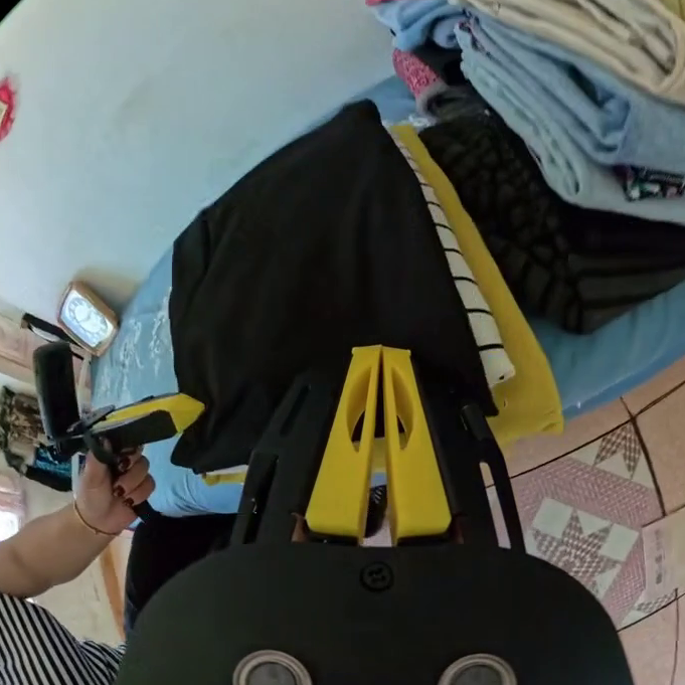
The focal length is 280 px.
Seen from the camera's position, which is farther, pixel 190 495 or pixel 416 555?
pixel 190 495

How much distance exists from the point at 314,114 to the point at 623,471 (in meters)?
1.86

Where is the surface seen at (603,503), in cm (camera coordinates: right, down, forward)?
(93.7, 58.5, 63.0)

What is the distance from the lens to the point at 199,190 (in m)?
1.15

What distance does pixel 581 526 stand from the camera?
646mm

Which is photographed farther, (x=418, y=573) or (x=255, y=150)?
(x=255, y=150)

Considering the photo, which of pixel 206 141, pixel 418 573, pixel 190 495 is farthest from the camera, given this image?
pixel 206 141

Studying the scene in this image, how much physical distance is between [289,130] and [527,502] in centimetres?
178.3

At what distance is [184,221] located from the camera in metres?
1.25

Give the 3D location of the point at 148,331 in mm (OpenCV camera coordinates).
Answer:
(-930, -63, 1189)

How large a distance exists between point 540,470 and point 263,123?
1769mm

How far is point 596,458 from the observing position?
707 millimetres

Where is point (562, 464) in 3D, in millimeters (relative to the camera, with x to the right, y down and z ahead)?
(810, 450, 778)

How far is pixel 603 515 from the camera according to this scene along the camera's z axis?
0.61 meters

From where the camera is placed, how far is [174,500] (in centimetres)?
69.0

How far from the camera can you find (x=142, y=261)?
1357mm

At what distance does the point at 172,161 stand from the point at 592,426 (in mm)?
2035

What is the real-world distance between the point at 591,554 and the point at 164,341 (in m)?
1.87

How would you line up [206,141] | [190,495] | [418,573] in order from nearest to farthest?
[418,573] < [190,495] < [206,141]

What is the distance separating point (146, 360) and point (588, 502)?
6.217 ft

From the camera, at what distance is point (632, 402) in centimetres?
68.5

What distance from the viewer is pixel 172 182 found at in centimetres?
107.4
